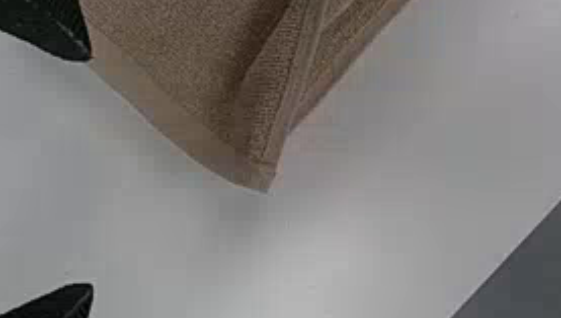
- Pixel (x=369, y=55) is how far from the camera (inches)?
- 10.2 in
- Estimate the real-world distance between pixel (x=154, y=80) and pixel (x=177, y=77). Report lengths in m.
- 0.011 m
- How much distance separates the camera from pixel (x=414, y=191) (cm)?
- 28.7 cm
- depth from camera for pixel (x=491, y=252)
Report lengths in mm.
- 311 mm
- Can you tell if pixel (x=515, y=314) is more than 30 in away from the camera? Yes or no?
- yes
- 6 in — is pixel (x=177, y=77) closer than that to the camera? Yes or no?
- no
